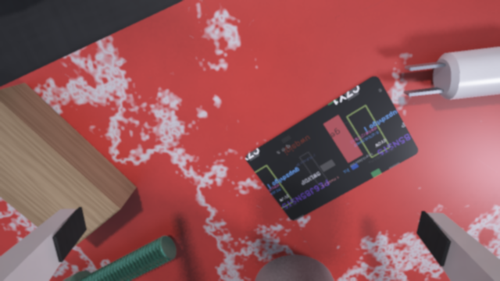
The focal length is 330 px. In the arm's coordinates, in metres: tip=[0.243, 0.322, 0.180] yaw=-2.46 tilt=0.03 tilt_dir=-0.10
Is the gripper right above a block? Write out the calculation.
Block: at (53, 164)
Going straight down, the gripper lands at: (255, 130)
Error right in the image: about -0.103 m
Error up in the image: about -0.011 m
Image right, in the arm's axes = (cos(yaw), sin(yaw)) = (cos(-2.46), sin(-2.46)) = (-0.777, -0.630)
Image up, in the arm's axes = (-sin(yaw), cos(yaw)) = (0.630, -0.777)
Move = error right * image right + error up * image up = -0.103 * (-0.777, -0.630) + (-0.011) * (0.630, -0.777) = (0.073, 0.073) m
Goal = tip + move = (0.243, 0.322) + (0.073, 0.073) = (0.316, 0.395) m
Distance to move = sqrt(0.073^2 + 0.073^2) = 0.103 m
Lined up (within 0.02 m)? 0.103 >= 0.02, so no
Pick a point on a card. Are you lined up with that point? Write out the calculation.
Card: at (333, 150)
Going straight down, the gripper lands at: (255, 130)
Error right in the image: about 0.045 m
Error up in the image: about -0.011 m
Image right, in the arm's axes = (cos(yaw), sin(yaw)) = (cos(-2.46), sin(-2.46)) = (-0.777, -0.630)
Image up, in the arm's axes = (-sin(yaw), cos(yaw)) = (0.630, -0.777)
Move = error right * image right + error up * image up = 0.045 * (-0.777, -0.630) + (-0.011) * (0.630, -0.777) = (-0.042, -0.020) m
Goal = tip + move = (0.243, 0.322) + (-0.042, -0.020) = (0.201, 0.302) m
Distance to move = sqrt((-0.042)^2 + (-0.020)^2) = 0.047 m
Lined up (within 0.02 m)? 0.047 >= 0.02, so no
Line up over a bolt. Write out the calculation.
Bolt: at (132, 263)
Going straight down, the gripper lands at: (255, 130)
Error right in the image: about -0.074 m
Error up in the image: about -0.082 m
Image right, in the arm's axes = (cos(yaw), sin(yaw)) = (cos(-2.46), sin(-2.46)) = (-0.777, -0.630)
Image up, in the arm's axes = (-sin(yaw), cos(yaw)) = (0.630, -0.777)
Move = error right * image right + error up * image up = -0.074 * (-0.777, -0.630) + (-0.082) * (0.630, -0.777) = (0.006, 0.110) m
Goal = tip + move = (0.243, 0.322) + (0.006, 0.110) = (0.249, 0.432) m
Distance to move = sqrt(0.006^2 + 0.110^2) = 0.110 m
Lined up before the move (within 0.02 m)? 0.110 >= 0.02, so no
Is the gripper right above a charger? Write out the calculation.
Charger: at (462, 74)
Going straight down, the gripper lands at: (255, 130)
Error right in the image: about 0.096 m
Error up in the image: about 0.037 m
Image right, in the arm's axes = (cos(yaw), sin(yaw)) = (cos(-2.46), sin(-2.46)) = (-0.777, -0.630)
Image up, in the arm's axes = (-sin(yaw), cos(yaw)) = (0.630, -0.777)
Move = error right * image right + error up * image up = 0.096 * (-0.777, -0.630) + 0.037 * (0.630, -0.777) = (-0.051, -0.089) m
Goal = tip + move = (0.243, 0.322) + (-0.051, -0.089) = (0.192, 0.233) m
Distance to move = sqrt((-0.051)^2 + (-0.089)^2) = 0.103 m
Lined up (within 0.02 m)? 0.103 >= 0.02, so no
